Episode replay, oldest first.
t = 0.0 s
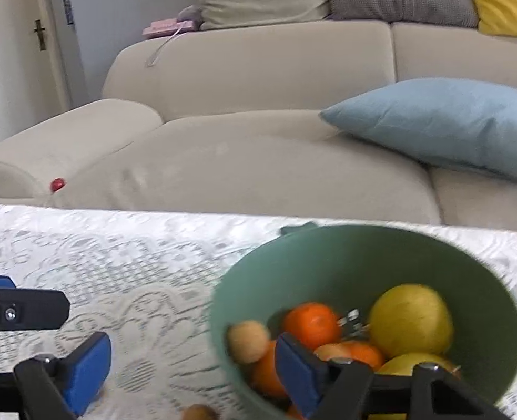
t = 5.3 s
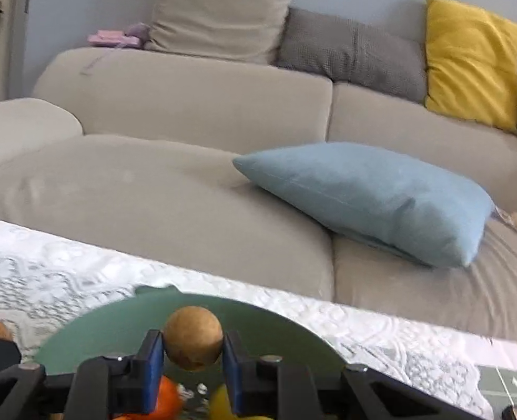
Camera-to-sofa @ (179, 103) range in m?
1.154 meters
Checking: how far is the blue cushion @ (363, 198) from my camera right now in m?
0.619 meters
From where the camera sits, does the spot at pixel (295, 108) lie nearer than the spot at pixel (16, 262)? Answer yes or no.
no
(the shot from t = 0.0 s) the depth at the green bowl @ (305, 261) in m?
0.308 meters
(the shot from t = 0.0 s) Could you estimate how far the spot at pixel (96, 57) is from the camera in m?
1.498 meters
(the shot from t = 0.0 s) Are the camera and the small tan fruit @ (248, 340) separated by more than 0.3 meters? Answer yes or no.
no
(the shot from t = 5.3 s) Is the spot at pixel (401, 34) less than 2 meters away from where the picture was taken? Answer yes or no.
yes
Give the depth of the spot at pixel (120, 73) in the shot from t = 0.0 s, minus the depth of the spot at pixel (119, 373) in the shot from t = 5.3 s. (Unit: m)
1.204 meters
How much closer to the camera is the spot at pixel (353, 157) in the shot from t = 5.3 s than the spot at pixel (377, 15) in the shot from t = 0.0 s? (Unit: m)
0.389 meters
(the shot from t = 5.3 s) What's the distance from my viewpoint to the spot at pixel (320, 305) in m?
0.450 meters
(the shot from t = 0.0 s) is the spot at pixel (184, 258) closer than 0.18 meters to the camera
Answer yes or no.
no
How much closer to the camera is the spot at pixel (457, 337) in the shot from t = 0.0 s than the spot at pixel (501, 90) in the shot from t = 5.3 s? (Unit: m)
0.847 meters
